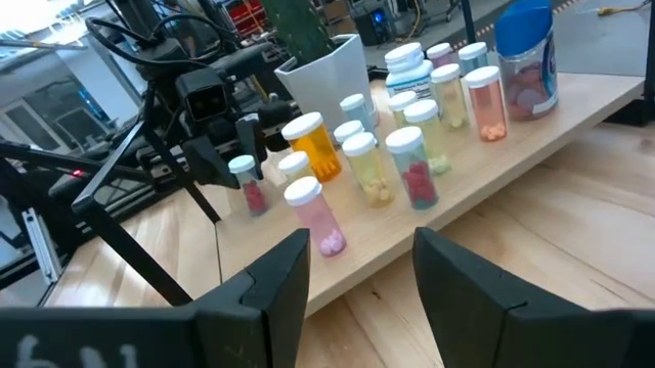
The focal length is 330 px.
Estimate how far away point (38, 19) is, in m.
3.35
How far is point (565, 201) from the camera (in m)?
0.26
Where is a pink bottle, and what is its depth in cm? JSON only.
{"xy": [303, 195], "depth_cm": 24.6}
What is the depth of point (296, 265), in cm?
8.1
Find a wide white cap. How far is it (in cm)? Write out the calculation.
Pixel: (305, 123)
Endpoints: (283, 135), (321, 116)
Apparent span = sqrt((321 - 283)**2 + (135 - 116)**2) = 42 px
True span ~ 4.7 cm
Distance from the camera = focal length * true span / apparent span = 330 * 4.7 / 42 = 36.9 cm
